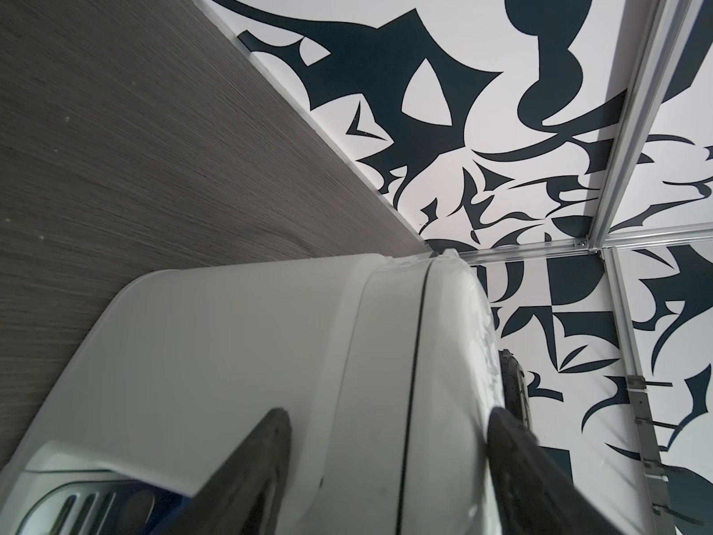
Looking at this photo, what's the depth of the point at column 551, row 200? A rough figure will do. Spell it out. Six hundred nineteen millimetres.
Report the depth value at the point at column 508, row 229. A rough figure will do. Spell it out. Seven hundred sixty-six millimetres.
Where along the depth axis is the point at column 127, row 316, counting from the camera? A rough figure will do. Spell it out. One hundred ninety-eight millimetres.
